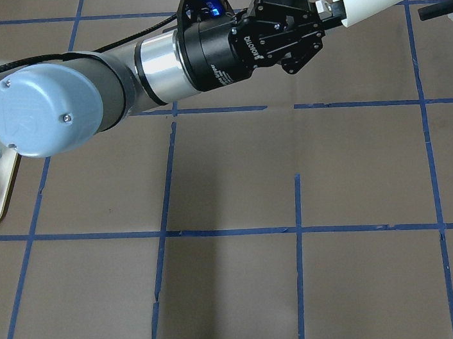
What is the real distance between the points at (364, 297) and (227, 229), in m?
0.26
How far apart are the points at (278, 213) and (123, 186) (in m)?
0.29
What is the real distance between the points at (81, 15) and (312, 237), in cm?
70.4
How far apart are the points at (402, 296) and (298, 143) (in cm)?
31.7
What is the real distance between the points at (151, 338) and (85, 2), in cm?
73.1
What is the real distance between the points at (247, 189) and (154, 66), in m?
0.41
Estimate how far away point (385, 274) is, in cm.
74.5
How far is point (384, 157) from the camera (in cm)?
83.3
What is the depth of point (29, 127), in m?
0.36
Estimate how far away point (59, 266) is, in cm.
77.8
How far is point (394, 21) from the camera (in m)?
0.95
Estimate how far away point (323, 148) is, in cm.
84.2
